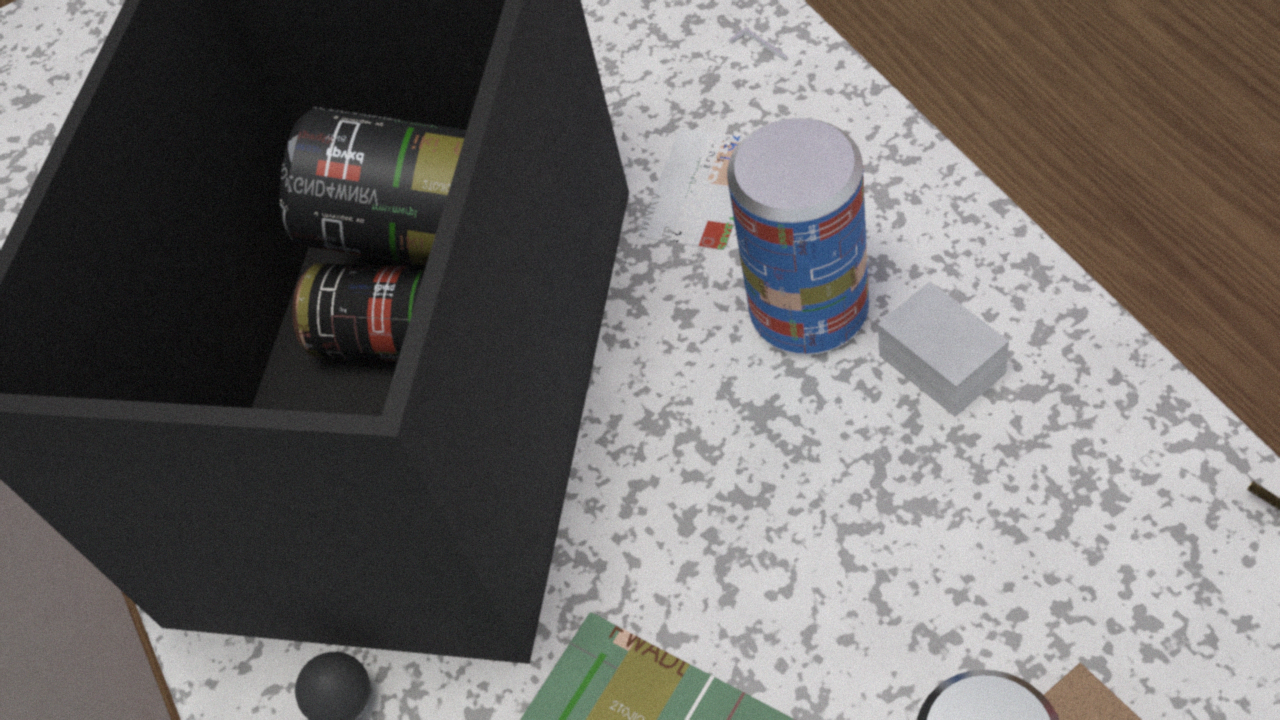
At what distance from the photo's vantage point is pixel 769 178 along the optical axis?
689mm

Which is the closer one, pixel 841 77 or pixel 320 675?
pixel 320 675

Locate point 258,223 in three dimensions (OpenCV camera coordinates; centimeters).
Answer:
(-21.6, -7.7, 80.9)

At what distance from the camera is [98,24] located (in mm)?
1028

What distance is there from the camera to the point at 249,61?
31.12 inches

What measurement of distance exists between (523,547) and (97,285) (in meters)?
0.232

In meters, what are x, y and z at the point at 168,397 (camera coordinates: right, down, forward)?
(-0.239, 0.019, 0.725)

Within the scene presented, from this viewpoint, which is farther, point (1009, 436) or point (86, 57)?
point (86, 57)

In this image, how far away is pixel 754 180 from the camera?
2.264ft

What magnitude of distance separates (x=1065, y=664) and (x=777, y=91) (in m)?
0.398

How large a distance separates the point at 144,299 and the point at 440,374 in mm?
217

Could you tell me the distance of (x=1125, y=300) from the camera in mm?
1577

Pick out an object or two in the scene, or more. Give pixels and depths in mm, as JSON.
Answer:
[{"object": "card", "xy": [693, 192], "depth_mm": 851}, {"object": "ball", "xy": [332, 687], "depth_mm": 674}]

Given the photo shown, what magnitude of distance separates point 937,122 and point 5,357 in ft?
4.444

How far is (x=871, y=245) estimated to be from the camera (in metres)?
0.810

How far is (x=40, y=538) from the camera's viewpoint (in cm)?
138.7

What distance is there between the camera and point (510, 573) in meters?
0.663

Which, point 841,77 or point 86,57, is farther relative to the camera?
point 86,57
